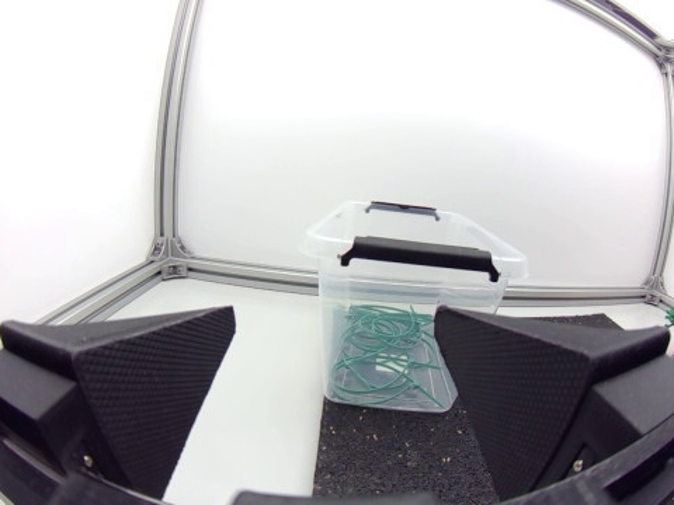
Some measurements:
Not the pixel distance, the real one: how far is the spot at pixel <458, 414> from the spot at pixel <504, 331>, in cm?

29cm.

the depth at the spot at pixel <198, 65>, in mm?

544mm.

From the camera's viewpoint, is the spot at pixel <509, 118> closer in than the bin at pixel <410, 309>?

Nope.

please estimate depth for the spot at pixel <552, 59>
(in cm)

50cm.

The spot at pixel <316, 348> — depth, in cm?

43cm.

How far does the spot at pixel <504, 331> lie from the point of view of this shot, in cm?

7cm.

